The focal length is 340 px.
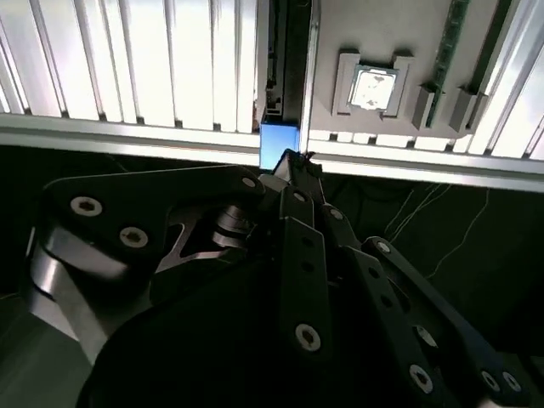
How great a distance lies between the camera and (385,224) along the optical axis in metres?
1.395

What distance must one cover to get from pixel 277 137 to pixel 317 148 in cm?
17.9

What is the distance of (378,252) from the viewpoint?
0.117m

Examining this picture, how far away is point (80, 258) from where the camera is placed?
6.9 cm

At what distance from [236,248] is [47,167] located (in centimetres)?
150.0

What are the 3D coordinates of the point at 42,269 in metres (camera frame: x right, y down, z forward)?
(-0.051, 0.015, 0.074)

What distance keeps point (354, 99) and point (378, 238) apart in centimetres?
20.7

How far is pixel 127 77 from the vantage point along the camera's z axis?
319 millimetres

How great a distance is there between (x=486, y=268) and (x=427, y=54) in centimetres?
155.4

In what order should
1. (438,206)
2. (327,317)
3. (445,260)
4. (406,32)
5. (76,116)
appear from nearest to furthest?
(327,317) < (406,32) < (76,116) < (438,206) < (445,260)

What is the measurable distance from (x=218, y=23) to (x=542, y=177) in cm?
36.5

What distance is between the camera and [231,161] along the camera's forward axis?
1.187 ft

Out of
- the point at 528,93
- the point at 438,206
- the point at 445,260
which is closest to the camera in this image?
the point at 528,93

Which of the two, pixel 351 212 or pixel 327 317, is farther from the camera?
pixel 351 212

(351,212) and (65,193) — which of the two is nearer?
(65,193)

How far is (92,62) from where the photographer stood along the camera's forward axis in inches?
12.33

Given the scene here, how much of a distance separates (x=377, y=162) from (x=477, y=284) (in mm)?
1553

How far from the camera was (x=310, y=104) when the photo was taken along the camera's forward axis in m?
0.175

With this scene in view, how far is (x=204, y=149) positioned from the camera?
13.99 inches

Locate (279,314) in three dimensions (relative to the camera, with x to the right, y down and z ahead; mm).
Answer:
(2, 22, 67)

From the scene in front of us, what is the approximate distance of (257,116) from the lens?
1.063ft

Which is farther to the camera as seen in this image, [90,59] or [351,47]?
[90,59]

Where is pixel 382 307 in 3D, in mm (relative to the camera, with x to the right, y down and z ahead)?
(27, 25, 81)
